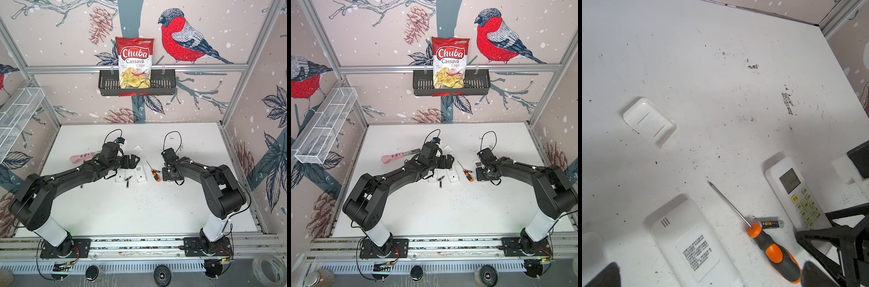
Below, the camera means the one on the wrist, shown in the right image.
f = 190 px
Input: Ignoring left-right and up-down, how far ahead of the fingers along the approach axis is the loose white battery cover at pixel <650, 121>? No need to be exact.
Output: 0.16 m
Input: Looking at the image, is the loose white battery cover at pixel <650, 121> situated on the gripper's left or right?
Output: left
